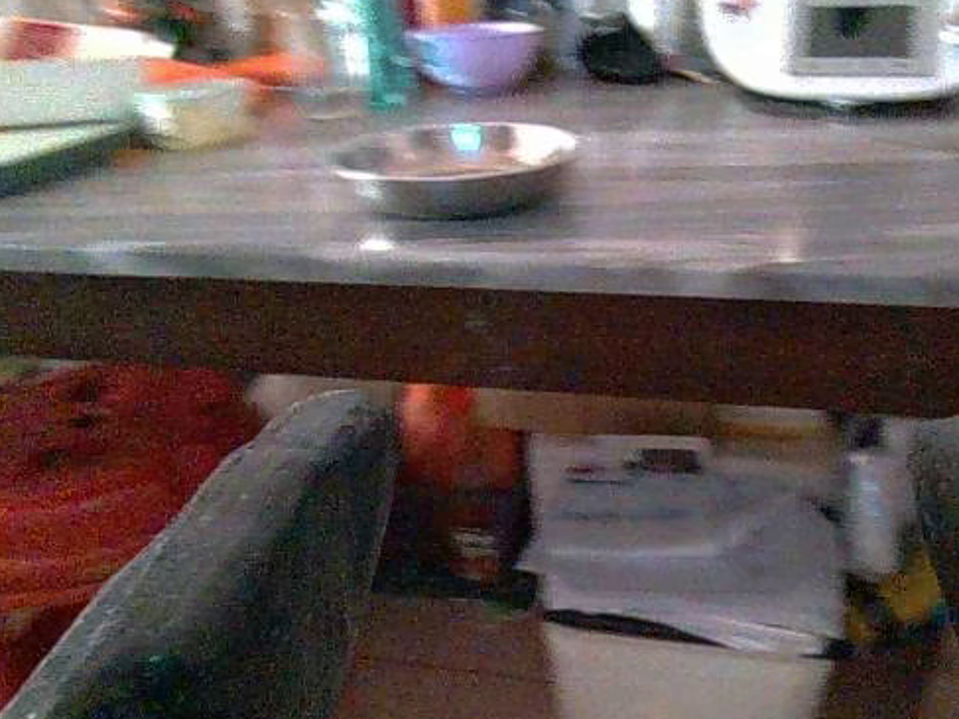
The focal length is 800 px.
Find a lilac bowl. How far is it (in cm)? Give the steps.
Pixel: (481, 58)
Edge pixels: (416, 59), (536, 59)
Size in the image = 536 - 416 = 120 px
Real size ~ 12.8 cm
Distance from the camera = focal length * real size / size in the image = 800 * 12.8 / 120 = 85.3 cm
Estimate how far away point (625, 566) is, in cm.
85.9
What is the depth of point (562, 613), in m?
0.86
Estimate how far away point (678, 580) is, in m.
0.85
